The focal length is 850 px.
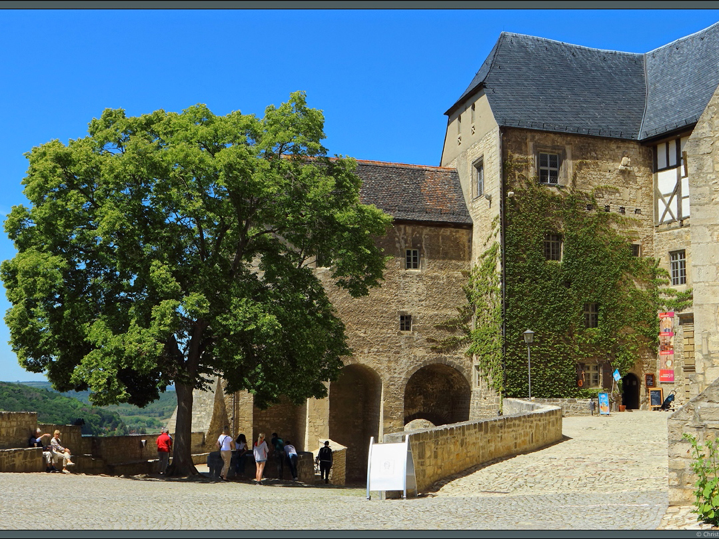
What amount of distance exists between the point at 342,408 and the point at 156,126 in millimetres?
16338

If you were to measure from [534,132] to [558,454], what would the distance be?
16011mm

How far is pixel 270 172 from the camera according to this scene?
19760mm

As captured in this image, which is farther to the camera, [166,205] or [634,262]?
[634,262]

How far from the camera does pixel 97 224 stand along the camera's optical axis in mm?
19921

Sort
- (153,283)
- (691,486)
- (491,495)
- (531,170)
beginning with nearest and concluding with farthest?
(691,486), (491,495), (153,283), (531,170)

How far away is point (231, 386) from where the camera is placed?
69.0 ft

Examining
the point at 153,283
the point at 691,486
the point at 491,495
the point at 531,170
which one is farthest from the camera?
the point at 531,170

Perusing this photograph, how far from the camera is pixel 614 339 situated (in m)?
30.6

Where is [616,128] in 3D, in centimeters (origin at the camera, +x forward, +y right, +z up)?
(3182, 959, 528)

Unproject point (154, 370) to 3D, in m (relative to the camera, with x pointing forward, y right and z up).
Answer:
(20.75, -5.00, -2.47)

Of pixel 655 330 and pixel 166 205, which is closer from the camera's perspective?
pixel 166 205

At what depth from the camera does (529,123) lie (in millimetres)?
30798

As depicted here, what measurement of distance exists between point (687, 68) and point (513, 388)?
14.1 meters

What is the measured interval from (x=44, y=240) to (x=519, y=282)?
16.6 meters

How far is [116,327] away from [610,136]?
2022 centimetres

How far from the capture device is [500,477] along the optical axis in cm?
1526

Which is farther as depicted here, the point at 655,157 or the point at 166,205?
the point at 655,157

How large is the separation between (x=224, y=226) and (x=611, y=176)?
16857mm

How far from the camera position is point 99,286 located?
1998cm

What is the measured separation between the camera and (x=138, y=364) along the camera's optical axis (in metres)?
18.5

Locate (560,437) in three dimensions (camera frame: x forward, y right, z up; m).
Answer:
(20.37, 4.82, -4.02)

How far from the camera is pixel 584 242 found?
102 feet
